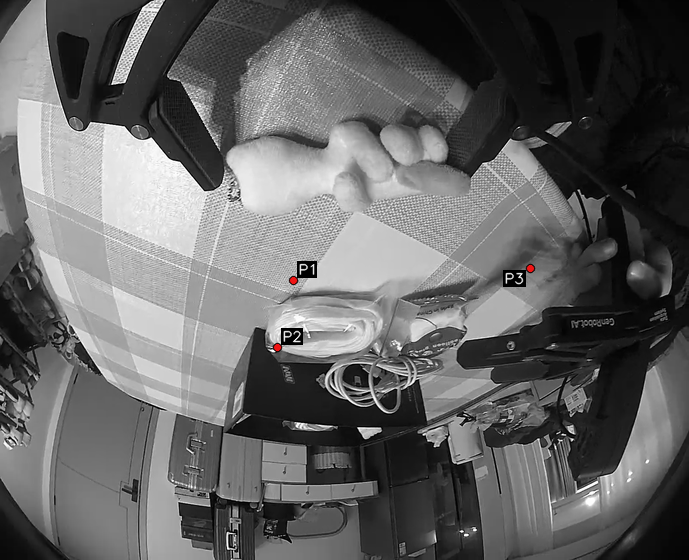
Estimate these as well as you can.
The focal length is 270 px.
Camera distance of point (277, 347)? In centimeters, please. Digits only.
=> 18.0
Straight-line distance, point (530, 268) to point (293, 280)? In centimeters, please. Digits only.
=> 19.0
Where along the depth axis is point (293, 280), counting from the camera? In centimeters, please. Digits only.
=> 17.3
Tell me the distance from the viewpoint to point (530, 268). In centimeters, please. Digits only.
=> 17.3
